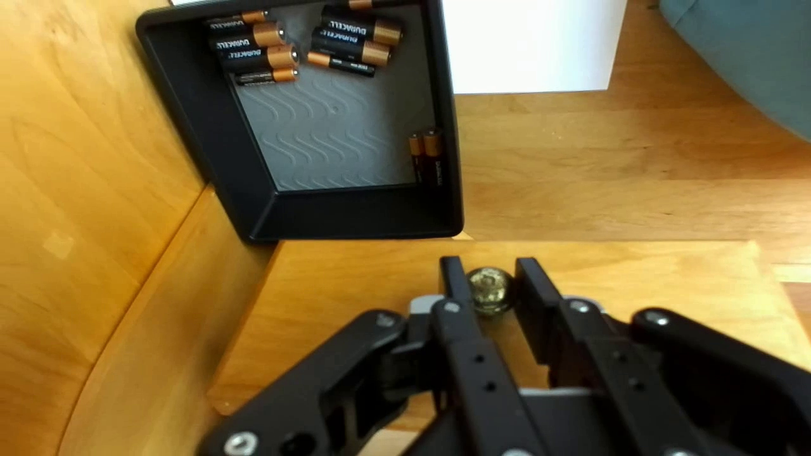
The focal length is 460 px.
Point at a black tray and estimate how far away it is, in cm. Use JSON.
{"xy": [296, 144], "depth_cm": 34.8}
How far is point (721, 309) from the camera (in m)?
0.162
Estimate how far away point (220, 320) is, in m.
0.335
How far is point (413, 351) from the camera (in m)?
0.119
